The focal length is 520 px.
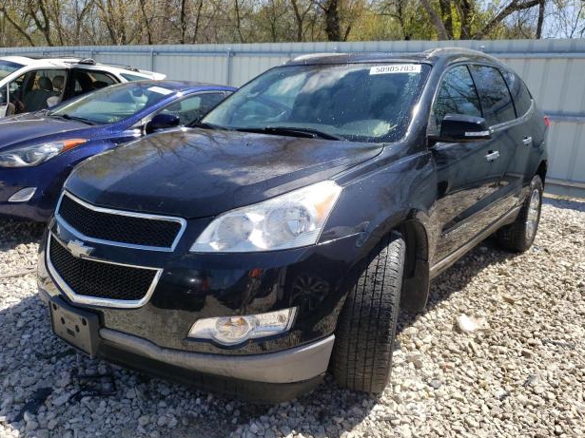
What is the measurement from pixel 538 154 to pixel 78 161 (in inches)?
158

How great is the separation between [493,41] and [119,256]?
27.2ft

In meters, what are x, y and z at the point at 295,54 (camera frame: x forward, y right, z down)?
(10.42, 0.06, -3.30)

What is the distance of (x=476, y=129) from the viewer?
2792mm

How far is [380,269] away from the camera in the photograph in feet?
7.62

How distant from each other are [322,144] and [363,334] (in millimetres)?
1014

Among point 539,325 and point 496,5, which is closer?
point 539,325

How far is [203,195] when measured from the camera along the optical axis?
218 centimetres

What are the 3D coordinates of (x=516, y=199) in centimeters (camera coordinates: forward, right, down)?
(426, 183, -16)

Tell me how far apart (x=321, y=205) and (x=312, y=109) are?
1241mm

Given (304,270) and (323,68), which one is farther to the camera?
(323,68)

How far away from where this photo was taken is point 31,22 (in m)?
30.8

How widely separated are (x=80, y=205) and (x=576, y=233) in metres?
5.19

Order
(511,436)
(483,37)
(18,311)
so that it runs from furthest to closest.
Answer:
(483,37), (18,311), (511,436)

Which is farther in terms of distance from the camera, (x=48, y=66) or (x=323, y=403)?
(x=48, y=66)

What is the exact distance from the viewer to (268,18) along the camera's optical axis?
92.4 ft

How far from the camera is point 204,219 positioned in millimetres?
2091

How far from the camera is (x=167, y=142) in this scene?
295 cm

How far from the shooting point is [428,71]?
3183mm

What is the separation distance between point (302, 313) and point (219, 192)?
0.61 m

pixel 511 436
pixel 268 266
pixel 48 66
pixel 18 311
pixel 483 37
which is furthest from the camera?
pixel 483 37

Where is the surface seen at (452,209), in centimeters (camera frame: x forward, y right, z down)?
(313, 96, -6)

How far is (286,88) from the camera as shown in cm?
358
